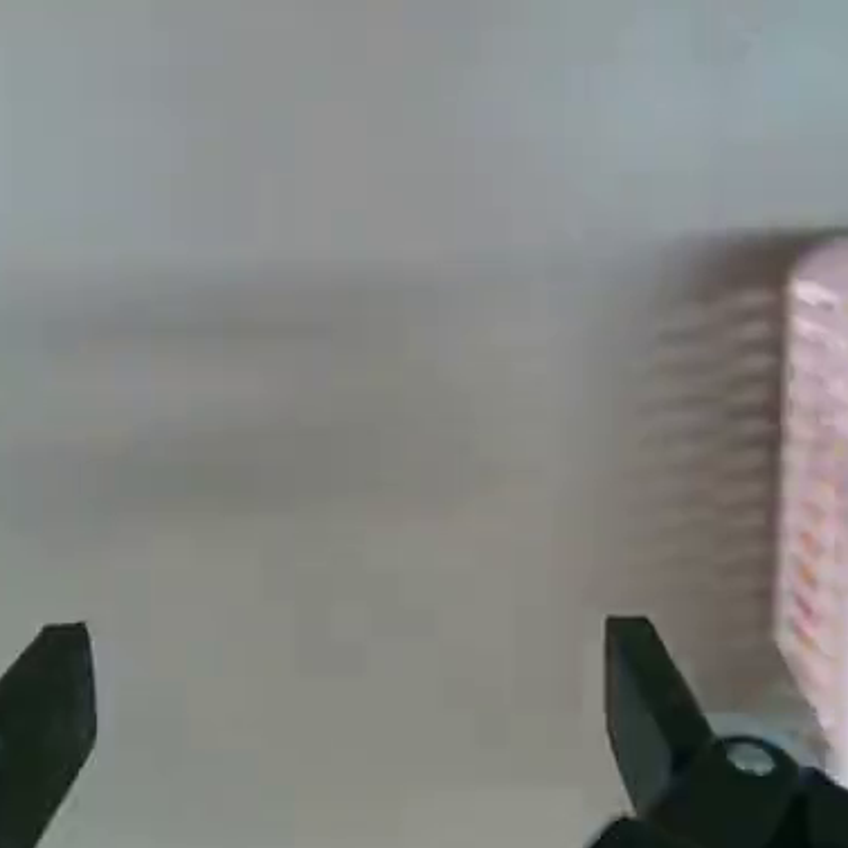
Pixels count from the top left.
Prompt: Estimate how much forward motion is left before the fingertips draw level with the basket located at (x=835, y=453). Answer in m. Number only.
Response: 0.177

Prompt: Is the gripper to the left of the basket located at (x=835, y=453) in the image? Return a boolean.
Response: true

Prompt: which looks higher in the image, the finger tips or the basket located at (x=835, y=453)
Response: the basket located at (x=835, y=453)

